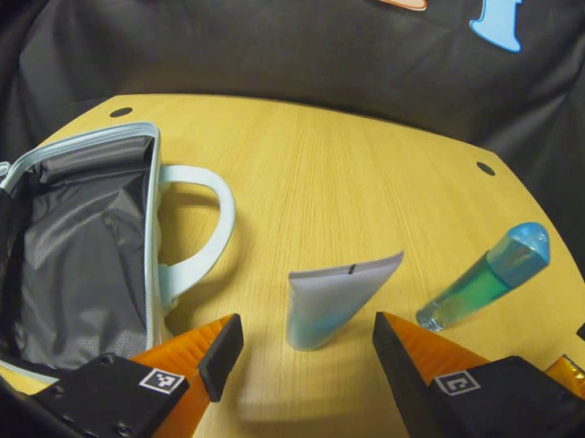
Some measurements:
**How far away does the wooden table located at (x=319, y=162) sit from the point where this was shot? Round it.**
37 centimeters.

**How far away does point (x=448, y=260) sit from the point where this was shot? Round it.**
26 centimeters.

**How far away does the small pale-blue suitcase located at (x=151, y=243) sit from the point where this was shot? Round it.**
16 centimeters.

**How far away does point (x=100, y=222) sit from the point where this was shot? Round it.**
22 centimeters.

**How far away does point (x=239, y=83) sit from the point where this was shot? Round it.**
49 centimeters.

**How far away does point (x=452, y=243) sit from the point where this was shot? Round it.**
28 centimeters.

